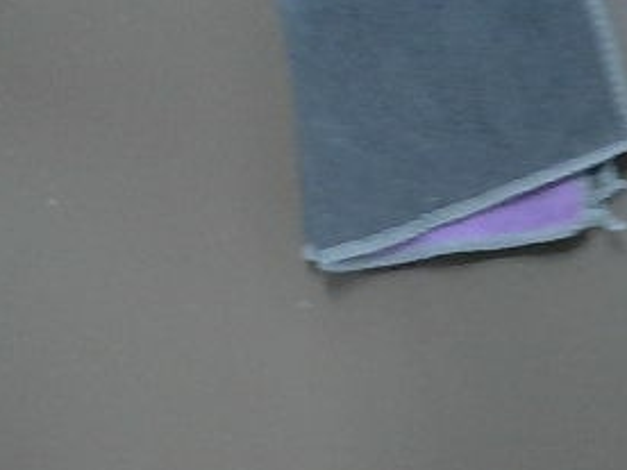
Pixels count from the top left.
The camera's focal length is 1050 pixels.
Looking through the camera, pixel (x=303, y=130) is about 44.2 cm away.
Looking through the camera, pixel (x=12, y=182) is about 49.3 cm away.
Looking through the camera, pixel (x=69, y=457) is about 45.2 cm away.
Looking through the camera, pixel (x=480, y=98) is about 41.7 cm away.
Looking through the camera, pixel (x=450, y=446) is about 39.7 cm away.
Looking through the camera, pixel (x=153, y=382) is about 44.7 cm away.
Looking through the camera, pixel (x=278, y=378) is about 42.8 cm away.
